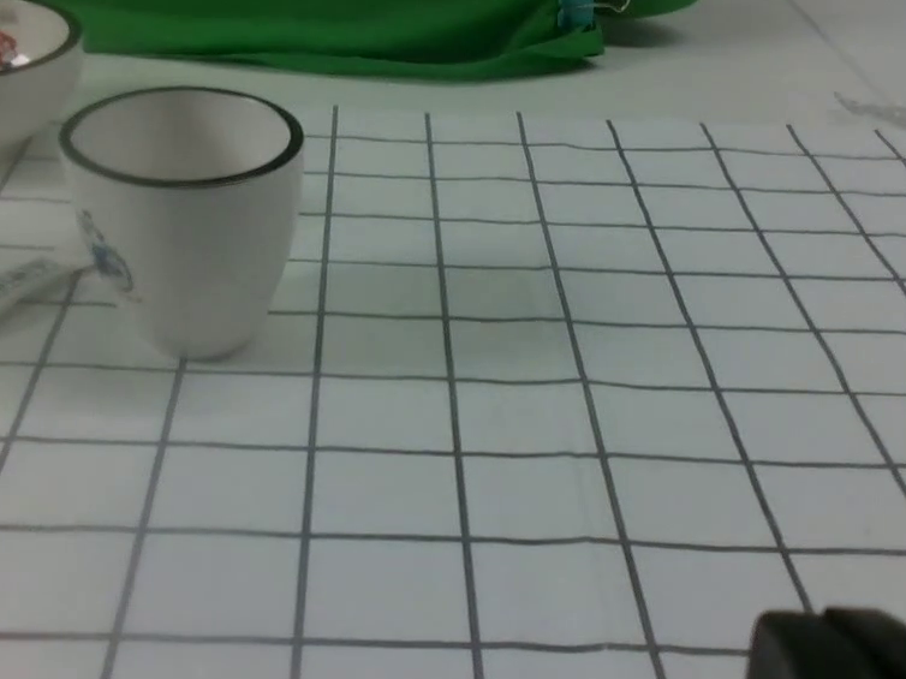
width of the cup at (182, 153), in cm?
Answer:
7.0cm
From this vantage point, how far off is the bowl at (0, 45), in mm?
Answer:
523mm
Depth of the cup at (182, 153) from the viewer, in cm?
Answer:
39.6cm
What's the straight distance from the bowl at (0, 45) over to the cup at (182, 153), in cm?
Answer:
19.0cm
